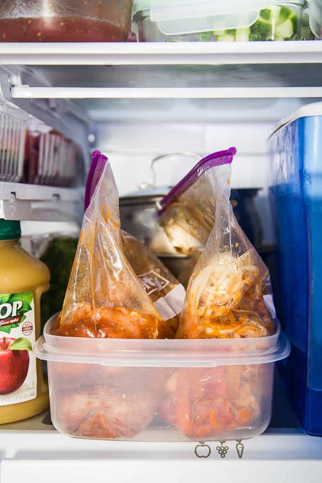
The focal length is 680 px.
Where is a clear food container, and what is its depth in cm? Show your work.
Pixel: (161, 387)
Edges: (49, 385), (271, 387)
Apparent size = √((271 − 49)² + (387 − 385)²) = 222 px
True size ≈ 19.8 cm
Depth = focal length × true size / apparent size = 680 × 19.8 / 222 = 60.6 cm
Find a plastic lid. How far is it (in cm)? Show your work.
Pixel: (161, 350)
Edges: (33, 350), (288, 350)
Apparent size = 288 − 33 = 255 px
True size ≈ 22.6 cm
Depth = focal length × true size / apparent size = 680 × 22.6 / 255 = 60.3 cm
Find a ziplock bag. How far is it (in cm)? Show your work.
Pixel: (105, 317)
Edges: (98, 151), (109, 437)
Apparent size = √((109 − 98)² + (437 − 151)²) = 286 px
True size ≈ 26.2 cm
Depth = focal length × true size / apparent size = 680 × 26.2 / 286 = 62.3 cm
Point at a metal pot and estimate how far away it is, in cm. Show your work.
Pixel: (155, 234)
Edges: (119, 216), (259, 217)
Apparent size = √((259 − 119)² + (217 − 216)²) = 140 px
True size ≈ 17.4 cm
Depth = focal length × true size / apparent size = 680 × 17.4 / 140 = 84.5 cm
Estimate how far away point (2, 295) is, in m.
0.648
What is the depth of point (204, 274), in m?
0.633
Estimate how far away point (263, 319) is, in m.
0.627
